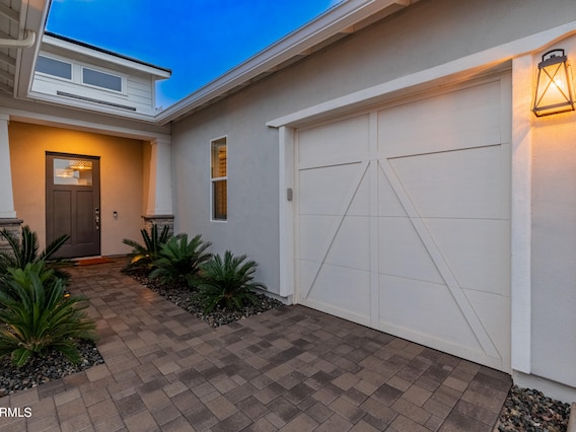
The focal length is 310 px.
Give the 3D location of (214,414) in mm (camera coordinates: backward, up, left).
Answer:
(-1903, -1235, 459)

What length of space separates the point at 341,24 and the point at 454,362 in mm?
3134

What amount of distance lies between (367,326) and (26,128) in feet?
23.9

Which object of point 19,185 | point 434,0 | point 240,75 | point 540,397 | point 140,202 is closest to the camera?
point 540,397

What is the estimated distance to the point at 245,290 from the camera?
401cm

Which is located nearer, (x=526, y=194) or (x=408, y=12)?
(x=526, y=194)

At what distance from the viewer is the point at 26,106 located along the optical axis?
4958mm

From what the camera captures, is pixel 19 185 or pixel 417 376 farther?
pixel 19 185

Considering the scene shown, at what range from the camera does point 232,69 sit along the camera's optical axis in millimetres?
4151

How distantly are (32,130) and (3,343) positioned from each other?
216 inches

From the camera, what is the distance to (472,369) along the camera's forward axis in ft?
8.02

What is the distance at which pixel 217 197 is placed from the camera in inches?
206

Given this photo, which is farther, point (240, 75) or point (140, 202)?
point (140, 202)

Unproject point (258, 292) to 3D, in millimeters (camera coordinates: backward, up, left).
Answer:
(-4314, -1080, 424)

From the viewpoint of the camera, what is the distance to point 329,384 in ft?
7.32

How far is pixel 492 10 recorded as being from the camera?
90.8 inches

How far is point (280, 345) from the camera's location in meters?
2.84

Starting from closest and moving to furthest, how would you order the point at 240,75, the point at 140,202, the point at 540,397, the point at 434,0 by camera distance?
1. the point at 540,397
2. the point at 434,0
3. the point at 240,75
4. the point at 140,202

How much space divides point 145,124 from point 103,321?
431 centimetres

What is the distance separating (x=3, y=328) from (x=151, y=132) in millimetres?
4744

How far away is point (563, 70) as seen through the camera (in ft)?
6.41

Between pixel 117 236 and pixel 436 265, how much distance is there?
274 inches

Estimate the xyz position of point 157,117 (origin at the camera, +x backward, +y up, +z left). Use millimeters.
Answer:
(-6032, 1952, 2580)
